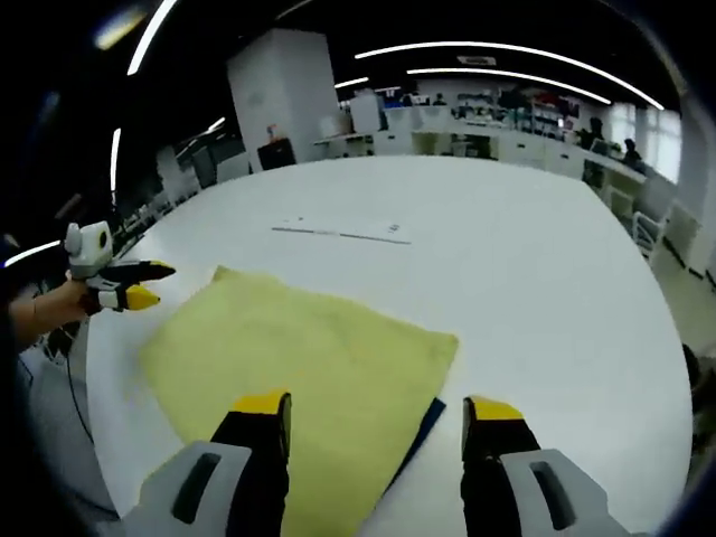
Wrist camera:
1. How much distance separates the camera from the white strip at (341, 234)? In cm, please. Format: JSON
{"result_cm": 37.0}
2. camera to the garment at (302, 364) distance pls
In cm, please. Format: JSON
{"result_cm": 19.3}
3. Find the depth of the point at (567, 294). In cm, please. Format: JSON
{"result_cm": 20.4}
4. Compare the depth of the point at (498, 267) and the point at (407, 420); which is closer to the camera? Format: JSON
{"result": "point at (407, 420)"}
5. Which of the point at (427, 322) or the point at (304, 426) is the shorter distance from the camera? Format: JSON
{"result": "point at (304, 426)"}
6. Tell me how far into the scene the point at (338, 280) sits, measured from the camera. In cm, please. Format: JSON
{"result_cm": 28.4}
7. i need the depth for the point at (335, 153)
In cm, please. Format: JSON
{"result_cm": 257.6}
